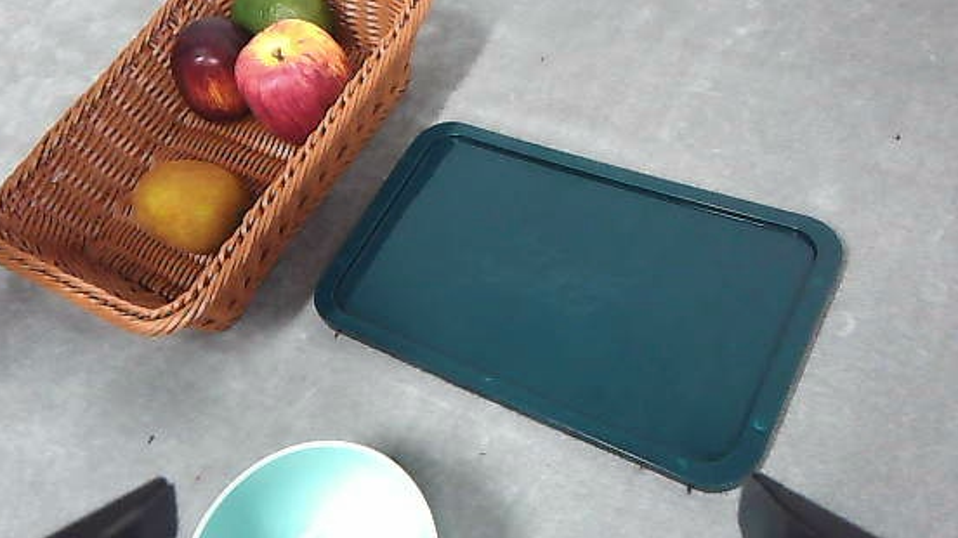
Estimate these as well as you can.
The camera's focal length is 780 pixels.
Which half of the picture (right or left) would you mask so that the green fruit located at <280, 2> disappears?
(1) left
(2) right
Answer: (1) left
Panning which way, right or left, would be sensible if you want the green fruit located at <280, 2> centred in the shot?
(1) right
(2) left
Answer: (2) left
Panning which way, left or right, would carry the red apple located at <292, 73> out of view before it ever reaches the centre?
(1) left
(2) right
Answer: (2) right
